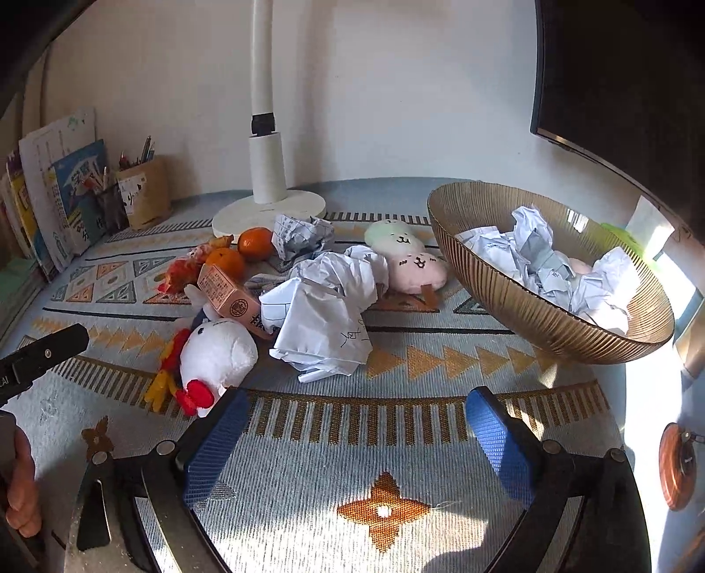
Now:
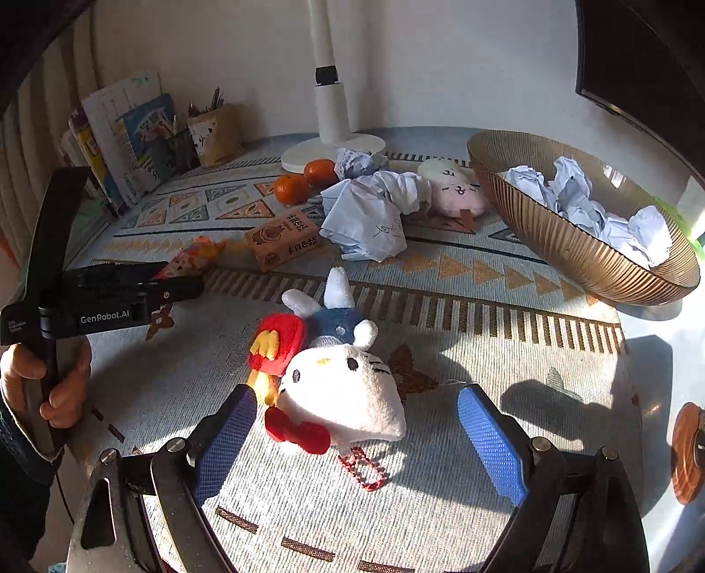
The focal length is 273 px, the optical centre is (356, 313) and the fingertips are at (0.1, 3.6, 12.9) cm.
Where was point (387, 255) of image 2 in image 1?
[357, 366]
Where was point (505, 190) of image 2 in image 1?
[473, 264]
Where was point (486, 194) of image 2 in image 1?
[446, 259]
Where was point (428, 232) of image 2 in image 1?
[387, 318]
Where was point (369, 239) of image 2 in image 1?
[336, 352]
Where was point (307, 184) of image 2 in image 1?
[242, 261]
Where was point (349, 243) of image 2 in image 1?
[311, 361]
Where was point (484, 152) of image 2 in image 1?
[441, 210]
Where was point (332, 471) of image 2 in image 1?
out of view
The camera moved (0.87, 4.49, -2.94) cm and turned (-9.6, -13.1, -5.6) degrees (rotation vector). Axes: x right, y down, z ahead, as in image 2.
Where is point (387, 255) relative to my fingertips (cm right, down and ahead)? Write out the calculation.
Match in image 1: (357, 366)
Lens distortion: small
With the camera's turn undone = (357, 366) rotated by (9.6, 13.1, 5.6) degrees = (417, 323)
Shift in y = 323 - 255 = 68 px
Pixels from centre = 323 - 313 = 10 px
Depth = (focal length * move down - pixels from centre * move ahead) / shift = (273 * 4.49 - 10 * (-2.94)) / 68 = (1225.77 - (-29.4)) / 68 = 1255.17 / 68 = 18.5 cm
Right of the camera = (x - centre x) * depth / focal length = (387 - 356) * 18.5 / 273 = 2.1 cm
Down from the camera = (y - centre y) * depth / focal length = (255 - 313) * 18.5 / 273 = -3.9 cm
Offset = (right, down, depth) - fingertips = (2.1, -3.9, 18.5) - (0.1, 3.6, 12.9) = (2.0, -7.5, 5.6) cm
Would the fingertips close on that exact spot? no
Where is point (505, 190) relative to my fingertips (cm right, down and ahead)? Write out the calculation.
Match in image 1: (473, 264)
Lens distortion: too large to triangulate
Depth: about 14.6 cm
Right of the camera: about 9.8 cm
Down from the camera: about -8.1 cm
Offset = (right, down, depth) - fingertips = (9.8, -8.1, 14.6) - (0.1, 3.6, 12.9) = (9.7, -11.7, 1.7) cm
Would the fingertips close on that exact spot? no
